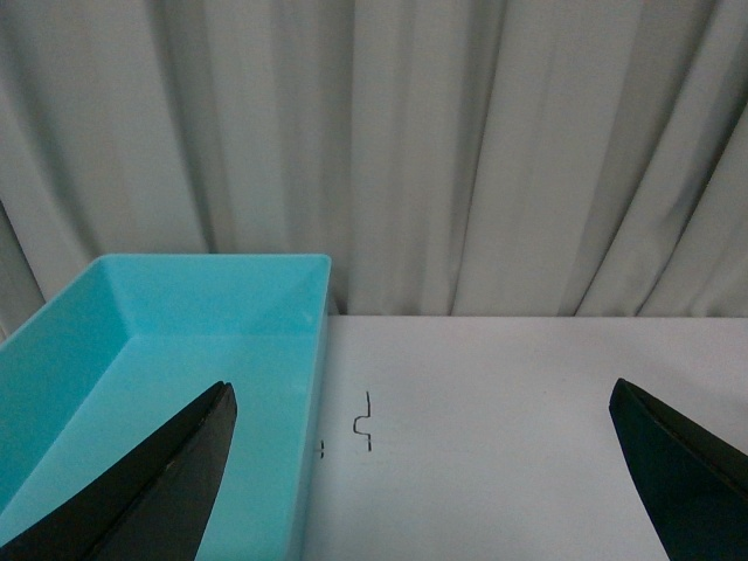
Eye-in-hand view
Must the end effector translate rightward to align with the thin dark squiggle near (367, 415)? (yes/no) No.
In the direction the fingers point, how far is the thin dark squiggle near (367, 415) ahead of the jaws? 23.6 centimeters.
